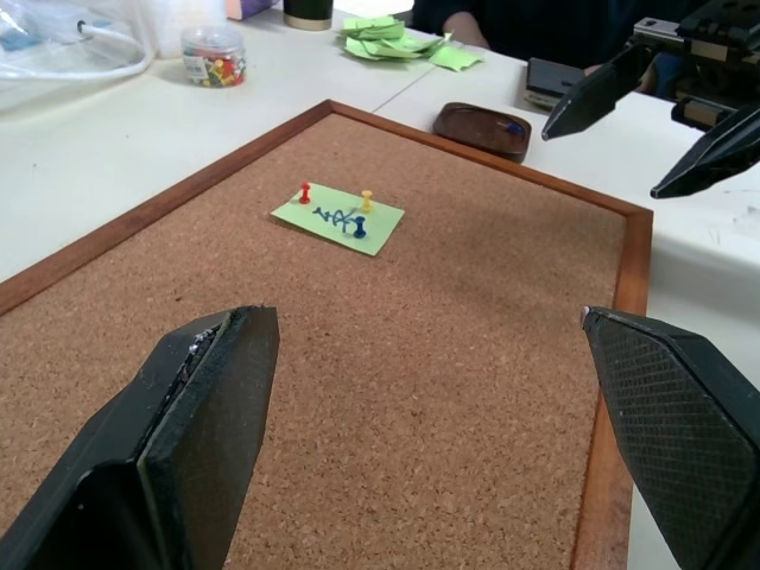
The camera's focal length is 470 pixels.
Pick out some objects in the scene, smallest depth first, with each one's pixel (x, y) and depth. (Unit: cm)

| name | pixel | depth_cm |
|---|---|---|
| cork board | [435, 401] | 20.6 |
| green sticky note | [330, 214] | 29.7 |
| clear plastic bag | [54, 40] | 37.5 |
| brown tray | [504, 135] | 42.6 |
| clear plastic push pin container | [213, 56] | 43.1 |
| green sticky note | [355, 48] | 56.6 |
| green sticky note | [377, 49] | 57.0 |
| green sticky note | [406, 43] | 60.7 |
| green sticky note | [449, 56] | 61.3 |
| green sticky note | [396, 31] | 61.4 |
| green sticky note | [349, 24] | 61.8 |

